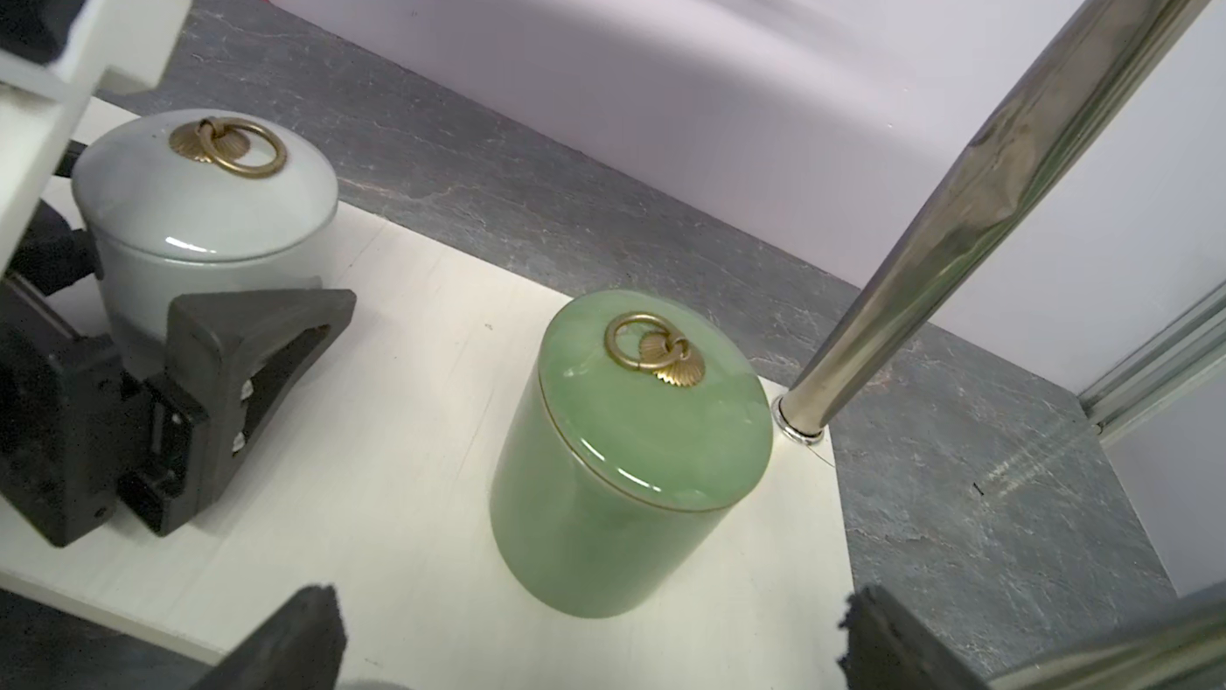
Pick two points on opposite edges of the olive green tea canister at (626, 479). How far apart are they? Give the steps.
True span ≈ 10.9 cm
Opposite edges: (577, 615), (688, 310)
Apparent span = √((688 - 577)² + (615 - 310)²) = 325 px
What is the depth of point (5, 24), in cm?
11.3
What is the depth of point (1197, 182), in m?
0.49
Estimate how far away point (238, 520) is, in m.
0.20
